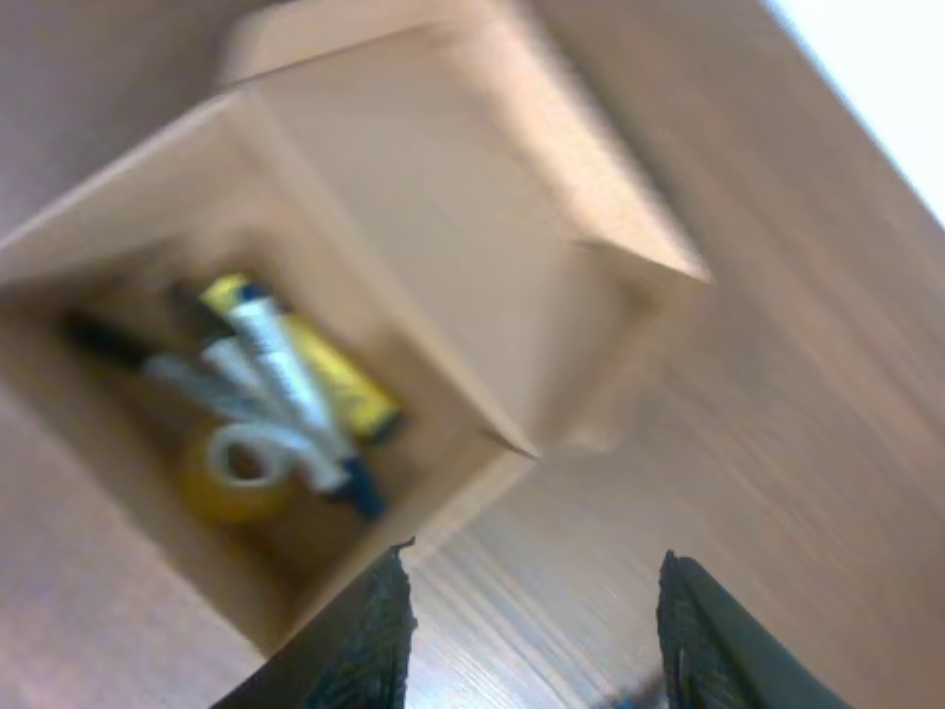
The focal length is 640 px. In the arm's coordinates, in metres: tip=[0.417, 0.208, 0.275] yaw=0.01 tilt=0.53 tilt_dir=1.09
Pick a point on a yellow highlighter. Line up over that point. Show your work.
Yellow highlighter: at (371, 412)
Spot straight below the gripper: (409, 430)
Offset right in the image ~ -0.022 m
Offset up in the image ~ 0.010 m
Image right, in the arm's axes = (cos(yaw), sin(yaw)) = (cos(0.01), sin(0.01)) = (1.000, 0.010)
Image up, in the arm's axes = (-sin(yaw), cos(yaw)) = (-0.010, 1.000)
Move = offset right * image right + offset up * image up = -0.022 * (1.000, 0.010) + 0.010 * (-0.010, 1.000) = (-0.022, 0.010) m
Goal = tip + move = (0.417, 0.208) + (-0.022, 0.010) = (0.395, 0.218) m
Distance to move = sqrt((-0.022)**2 + 0.010**2) = 0.024 m
Lined up before moving (within 0.02 m)? 0.024 >= 0.02, so no
